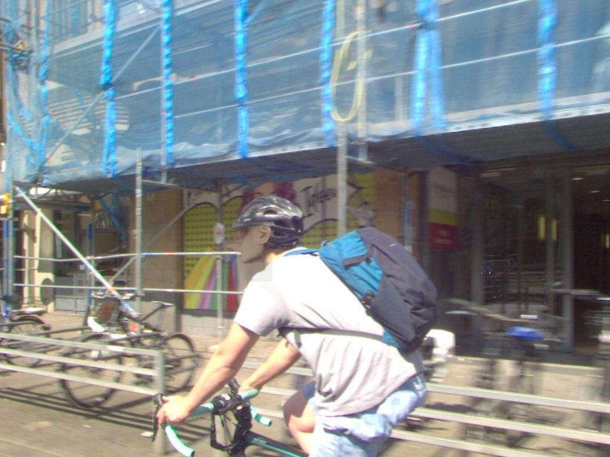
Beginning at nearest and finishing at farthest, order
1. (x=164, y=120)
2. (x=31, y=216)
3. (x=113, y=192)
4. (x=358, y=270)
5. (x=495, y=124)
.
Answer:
(x=358, y=270) → (x=495, y=124) → (x=164, y=120) → (x=113, y=192) → (x=31, y=216)

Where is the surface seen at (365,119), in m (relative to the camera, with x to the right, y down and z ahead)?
(0.65, -1.11, 6.23)

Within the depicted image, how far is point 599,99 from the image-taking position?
5.02m

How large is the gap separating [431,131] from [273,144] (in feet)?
6.45

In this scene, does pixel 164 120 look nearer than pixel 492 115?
No

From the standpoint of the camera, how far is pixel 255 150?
7.10 m

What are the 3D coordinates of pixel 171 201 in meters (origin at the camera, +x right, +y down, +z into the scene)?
(-2.40, -0.46, 10.61)

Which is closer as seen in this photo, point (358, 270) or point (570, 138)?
point (358, 270)

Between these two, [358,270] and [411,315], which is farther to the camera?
[411,315]

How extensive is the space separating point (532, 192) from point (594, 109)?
7355 mm

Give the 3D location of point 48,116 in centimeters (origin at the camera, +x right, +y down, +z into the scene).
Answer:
(-412, -173, 962)

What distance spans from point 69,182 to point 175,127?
2554mm

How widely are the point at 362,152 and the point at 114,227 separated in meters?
9.24

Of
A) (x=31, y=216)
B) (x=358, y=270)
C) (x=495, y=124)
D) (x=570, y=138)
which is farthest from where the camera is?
(x=31, y=216)

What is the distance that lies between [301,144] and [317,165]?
45 cm

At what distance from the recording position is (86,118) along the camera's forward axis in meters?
9.01

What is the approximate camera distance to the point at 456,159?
21.7 feet

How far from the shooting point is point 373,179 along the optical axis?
28.1ft

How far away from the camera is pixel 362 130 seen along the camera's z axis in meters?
6.15

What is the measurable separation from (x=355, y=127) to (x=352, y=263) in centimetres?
456

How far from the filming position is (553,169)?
8257mm

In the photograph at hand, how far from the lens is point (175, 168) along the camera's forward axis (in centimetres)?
798

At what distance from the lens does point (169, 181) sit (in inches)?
336
